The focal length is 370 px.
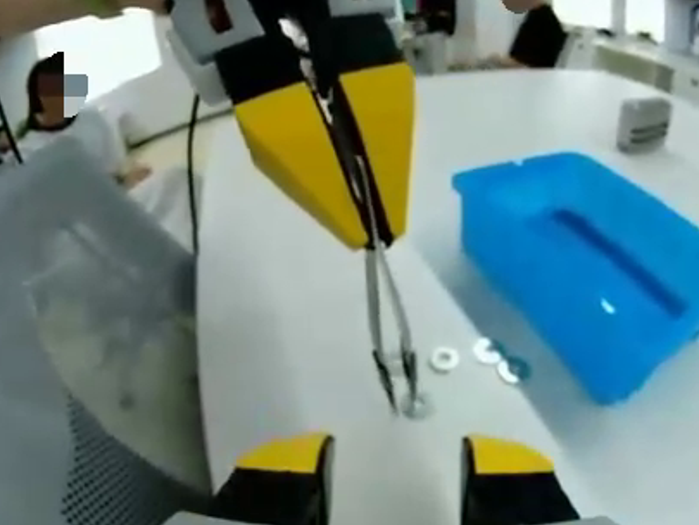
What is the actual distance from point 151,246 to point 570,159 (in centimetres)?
33.8

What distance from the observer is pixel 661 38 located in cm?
338.4

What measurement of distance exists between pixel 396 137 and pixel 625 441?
0.168m

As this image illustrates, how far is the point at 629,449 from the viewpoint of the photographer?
0.116 m

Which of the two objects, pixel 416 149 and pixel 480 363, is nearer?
pixel 480 363

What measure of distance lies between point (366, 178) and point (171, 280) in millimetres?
234

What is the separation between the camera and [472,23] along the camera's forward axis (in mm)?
3542

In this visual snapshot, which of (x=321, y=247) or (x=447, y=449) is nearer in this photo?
(x=447, y=449)

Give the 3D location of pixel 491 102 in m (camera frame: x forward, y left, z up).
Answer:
(0.541, -0.233, 0.272)

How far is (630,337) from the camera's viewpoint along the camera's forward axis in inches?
4.41

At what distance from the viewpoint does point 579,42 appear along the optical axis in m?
2.256

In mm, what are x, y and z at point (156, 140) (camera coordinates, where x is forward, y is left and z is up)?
(3656, 2281, 1379)

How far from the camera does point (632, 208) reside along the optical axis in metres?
0.194

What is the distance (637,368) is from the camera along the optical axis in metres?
0.110

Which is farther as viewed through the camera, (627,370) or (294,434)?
(294,434)

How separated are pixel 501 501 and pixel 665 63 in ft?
10.239

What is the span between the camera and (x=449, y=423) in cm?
15.3
